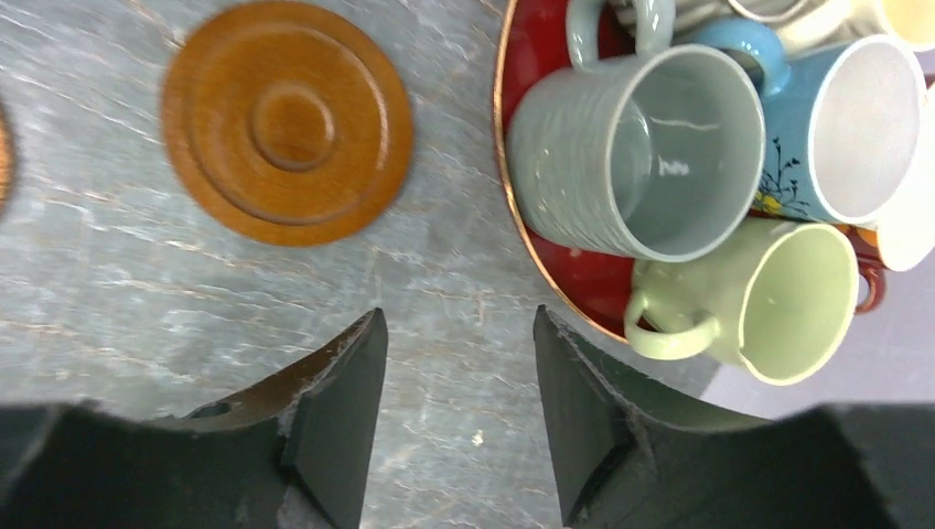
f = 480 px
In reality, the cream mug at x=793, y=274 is 7.5 cm wide.
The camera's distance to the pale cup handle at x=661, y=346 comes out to 23.4 cm.
